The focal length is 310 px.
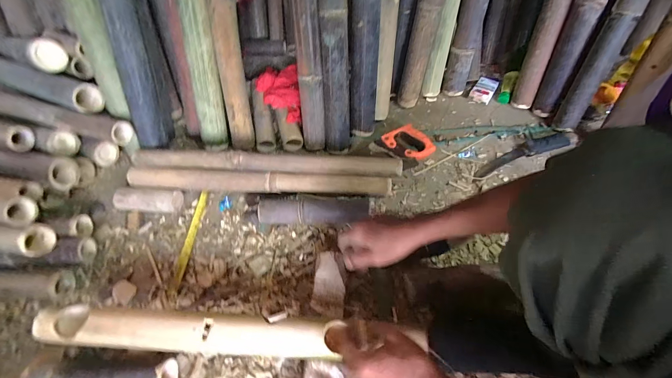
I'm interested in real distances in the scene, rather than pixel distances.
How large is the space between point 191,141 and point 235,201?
28.3 centimetres

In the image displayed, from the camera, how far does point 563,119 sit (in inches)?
31.84

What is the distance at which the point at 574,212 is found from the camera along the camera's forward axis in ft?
0.596

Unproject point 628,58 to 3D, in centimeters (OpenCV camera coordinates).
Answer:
(71.8, -31.9, 75.3)

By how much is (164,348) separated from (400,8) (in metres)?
0.901

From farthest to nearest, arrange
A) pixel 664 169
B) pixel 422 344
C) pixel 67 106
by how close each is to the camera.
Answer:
pixel 67 106, pixel 422 344, pixel 664 169

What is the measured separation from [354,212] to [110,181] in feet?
2.326

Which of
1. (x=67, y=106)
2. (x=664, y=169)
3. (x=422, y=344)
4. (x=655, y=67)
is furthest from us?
(x=67, y=106)

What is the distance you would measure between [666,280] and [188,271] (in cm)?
74.9

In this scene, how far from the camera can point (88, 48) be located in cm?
70.4

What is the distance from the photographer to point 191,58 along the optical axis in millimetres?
732

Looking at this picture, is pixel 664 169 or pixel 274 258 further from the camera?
pixel 274 258

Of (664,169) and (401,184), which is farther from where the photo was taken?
(401,184)

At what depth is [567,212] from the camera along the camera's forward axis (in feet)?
0.608

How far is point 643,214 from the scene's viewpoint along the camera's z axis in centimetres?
15.9

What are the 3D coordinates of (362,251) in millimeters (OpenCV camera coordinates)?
(42, 100, 494)

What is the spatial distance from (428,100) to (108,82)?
2.789ft

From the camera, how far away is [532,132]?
2.730 ft

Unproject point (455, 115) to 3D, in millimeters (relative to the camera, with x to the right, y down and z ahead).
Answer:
(351, -216, 903)

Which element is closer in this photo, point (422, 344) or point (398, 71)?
point (422, 344)

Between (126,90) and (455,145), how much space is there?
832 mm

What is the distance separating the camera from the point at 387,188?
73.8cm

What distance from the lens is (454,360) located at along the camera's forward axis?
477mm
